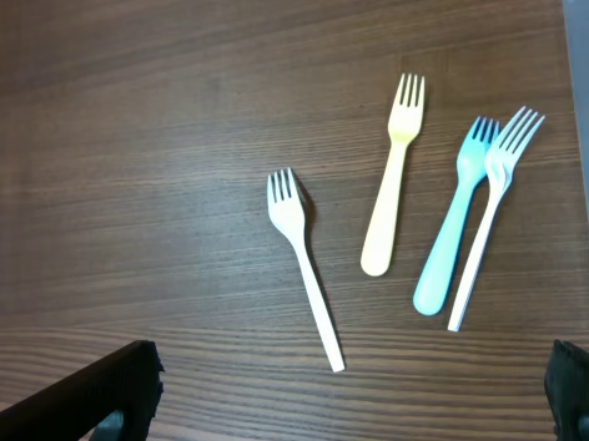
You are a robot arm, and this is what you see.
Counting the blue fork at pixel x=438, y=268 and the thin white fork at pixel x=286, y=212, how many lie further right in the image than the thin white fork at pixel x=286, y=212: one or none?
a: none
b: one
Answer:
b
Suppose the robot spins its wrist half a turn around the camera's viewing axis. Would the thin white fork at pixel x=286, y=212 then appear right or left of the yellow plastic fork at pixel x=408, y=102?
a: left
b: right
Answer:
b
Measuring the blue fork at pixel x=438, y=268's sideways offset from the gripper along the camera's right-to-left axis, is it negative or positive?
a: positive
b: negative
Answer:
b
